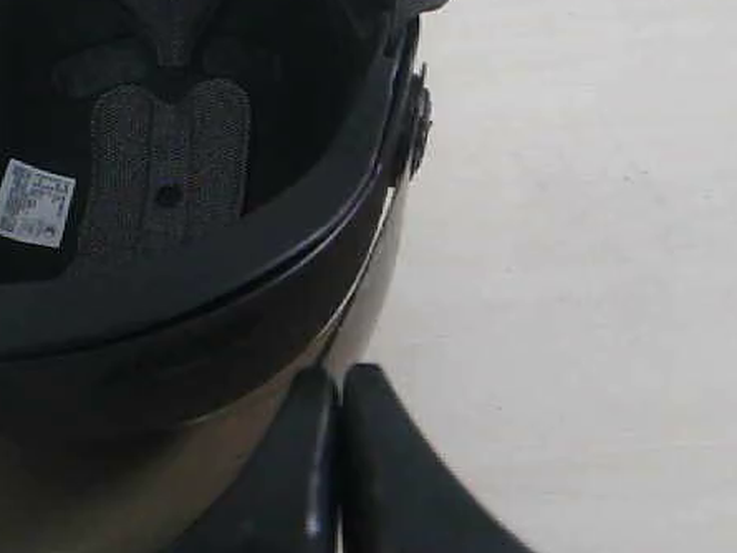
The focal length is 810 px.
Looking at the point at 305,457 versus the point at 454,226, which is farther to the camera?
the point at 454,226

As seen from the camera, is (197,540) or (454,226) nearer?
(197,540)

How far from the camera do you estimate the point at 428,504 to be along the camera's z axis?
0.270ft

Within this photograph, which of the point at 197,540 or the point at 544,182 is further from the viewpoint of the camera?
the point at 544,182

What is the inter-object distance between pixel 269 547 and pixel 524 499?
24.1 centimetres

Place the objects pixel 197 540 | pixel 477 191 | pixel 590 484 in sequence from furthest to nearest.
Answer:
pixel 477 191, pixel 590 484, pixel 197 540

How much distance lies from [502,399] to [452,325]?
4.4 cm

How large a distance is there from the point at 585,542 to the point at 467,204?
7.40 inches

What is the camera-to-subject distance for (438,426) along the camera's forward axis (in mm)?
324

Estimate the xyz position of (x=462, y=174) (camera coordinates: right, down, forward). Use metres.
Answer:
(0.052, -0.056, 0.446)

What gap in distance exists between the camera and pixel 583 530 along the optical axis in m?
0.293

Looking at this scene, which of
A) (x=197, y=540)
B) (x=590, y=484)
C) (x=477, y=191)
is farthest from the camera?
(x=477, y=191)

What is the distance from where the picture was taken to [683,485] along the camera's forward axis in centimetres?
30.6

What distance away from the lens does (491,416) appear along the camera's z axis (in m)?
0.328

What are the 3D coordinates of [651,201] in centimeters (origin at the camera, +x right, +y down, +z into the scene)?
(14.6, -3.9, 42.8)

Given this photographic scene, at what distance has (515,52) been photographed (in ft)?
1.802

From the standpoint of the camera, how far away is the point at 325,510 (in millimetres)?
85

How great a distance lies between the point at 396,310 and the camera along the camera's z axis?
37.0 centimetres

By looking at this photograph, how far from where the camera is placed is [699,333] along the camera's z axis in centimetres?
36.0

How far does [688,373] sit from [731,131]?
196mm

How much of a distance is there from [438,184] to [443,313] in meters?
0.097

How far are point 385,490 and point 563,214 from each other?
1.159 ft

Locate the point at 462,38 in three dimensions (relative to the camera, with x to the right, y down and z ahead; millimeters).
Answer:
(67, -168, 567)
